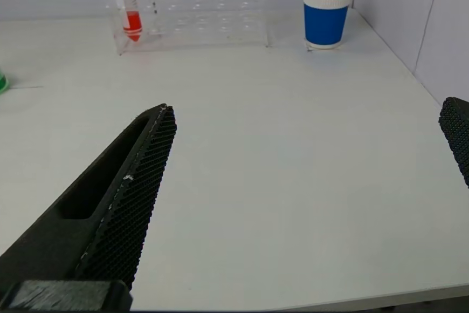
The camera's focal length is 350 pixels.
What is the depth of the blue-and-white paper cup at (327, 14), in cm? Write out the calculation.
Real size: about 6.3 cm
Edge pixels: (304, 14), (346, 14)
Size in pixels = 346 - 304 = 42 px
Distance = focal length * real size / size in pixels = 350 * 6.3 / 42 = 52.5 cm
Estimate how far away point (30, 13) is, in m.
0.659
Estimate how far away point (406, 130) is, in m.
0.399
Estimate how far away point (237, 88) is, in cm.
46.6
